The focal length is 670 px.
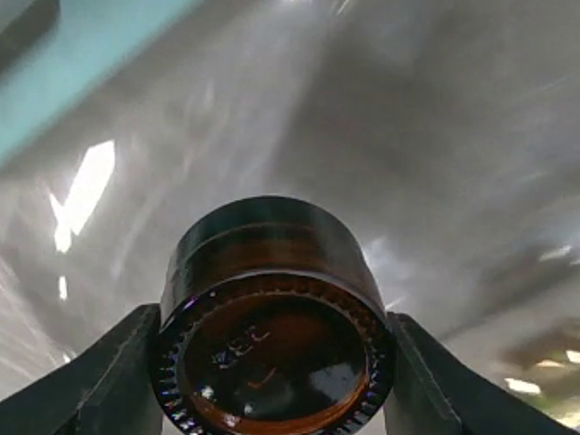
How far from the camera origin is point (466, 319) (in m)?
0.212

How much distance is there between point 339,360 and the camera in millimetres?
126

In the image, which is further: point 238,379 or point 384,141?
point 384,141

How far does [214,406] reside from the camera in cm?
12.8

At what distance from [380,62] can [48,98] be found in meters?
0.110

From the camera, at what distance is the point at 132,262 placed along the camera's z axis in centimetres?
23.7

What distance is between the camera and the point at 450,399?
0.090m

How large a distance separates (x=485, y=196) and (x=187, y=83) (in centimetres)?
10.0

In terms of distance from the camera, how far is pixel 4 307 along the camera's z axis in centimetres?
25.5

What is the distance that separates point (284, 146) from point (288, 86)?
0.061ft

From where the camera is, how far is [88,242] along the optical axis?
24.0cm

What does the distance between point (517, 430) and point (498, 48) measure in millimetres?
140

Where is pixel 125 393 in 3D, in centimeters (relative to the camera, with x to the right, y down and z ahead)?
(-2.3, 2.5, 9.3)

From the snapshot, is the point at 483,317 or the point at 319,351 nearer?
the point at 319,351

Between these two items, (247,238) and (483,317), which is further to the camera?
(483,317)

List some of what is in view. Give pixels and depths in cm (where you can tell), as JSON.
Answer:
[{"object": "dark-brown round jar", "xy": [269, 382], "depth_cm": 12.7}, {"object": "clear drawer", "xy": [546, 122]}]

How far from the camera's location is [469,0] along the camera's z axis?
0.631 ft

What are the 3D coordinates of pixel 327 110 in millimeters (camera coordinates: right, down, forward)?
(12, -33, 209)
